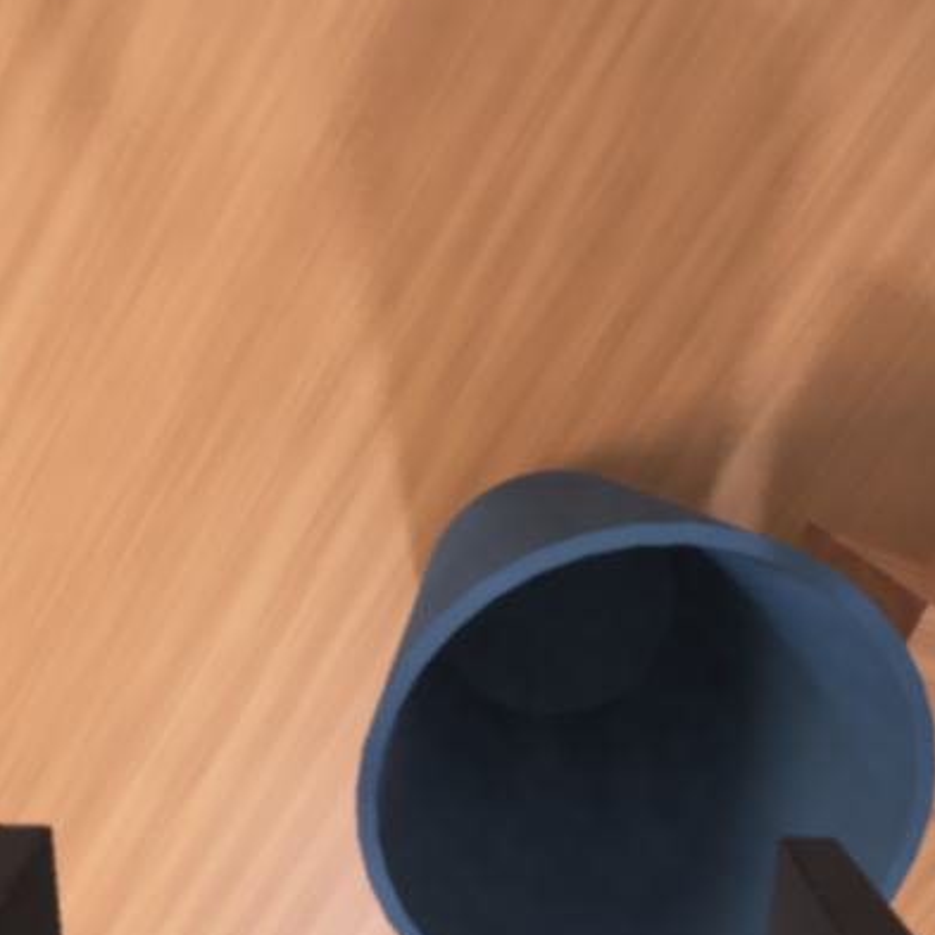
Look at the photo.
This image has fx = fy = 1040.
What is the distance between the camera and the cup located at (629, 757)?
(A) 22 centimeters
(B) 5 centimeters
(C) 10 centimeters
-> (A)
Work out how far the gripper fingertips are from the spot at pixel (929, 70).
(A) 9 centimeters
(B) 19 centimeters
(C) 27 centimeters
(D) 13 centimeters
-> (B)
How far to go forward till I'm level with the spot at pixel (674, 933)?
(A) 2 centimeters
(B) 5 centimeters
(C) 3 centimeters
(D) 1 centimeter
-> (C)
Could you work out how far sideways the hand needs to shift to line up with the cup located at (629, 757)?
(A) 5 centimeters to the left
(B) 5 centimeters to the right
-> (B)
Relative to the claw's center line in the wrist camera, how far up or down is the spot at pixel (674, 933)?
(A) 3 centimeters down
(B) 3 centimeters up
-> (A)
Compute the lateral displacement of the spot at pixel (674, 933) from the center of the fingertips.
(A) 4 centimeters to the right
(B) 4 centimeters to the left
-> (A)
